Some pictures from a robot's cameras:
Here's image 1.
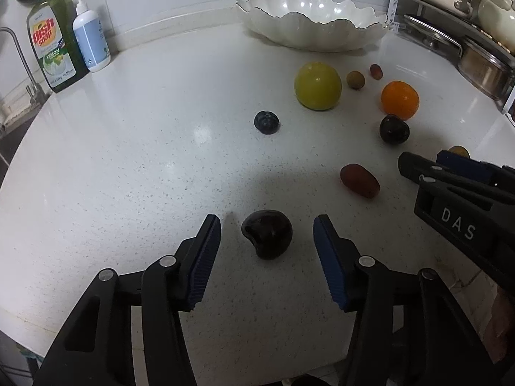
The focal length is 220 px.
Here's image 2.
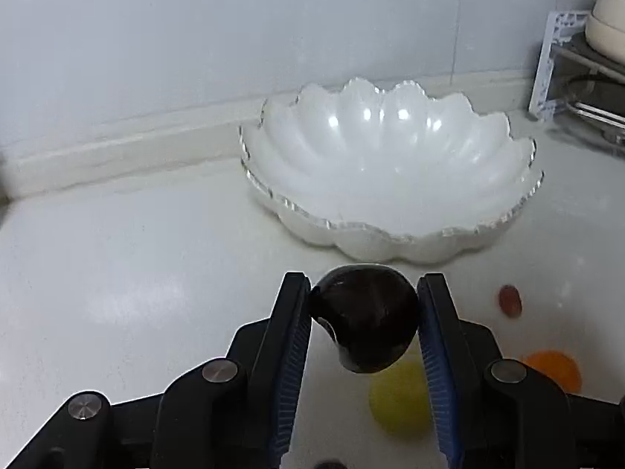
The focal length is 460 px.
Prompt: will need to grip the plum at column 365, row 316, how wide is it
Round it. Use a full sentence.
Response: To grasp the plum at column 365, row 316, the gripper must open about 1 inch.

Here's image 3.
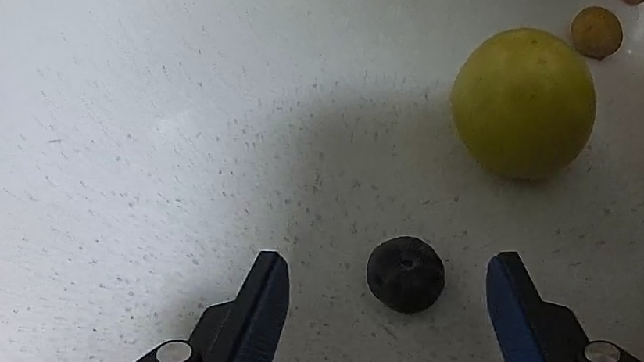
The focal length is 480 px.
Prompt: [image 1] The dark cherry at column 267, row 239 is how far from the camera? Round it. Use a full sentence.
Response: From the look of it, the dark cherry at column 267, row 239 is 5 inches from the camera.

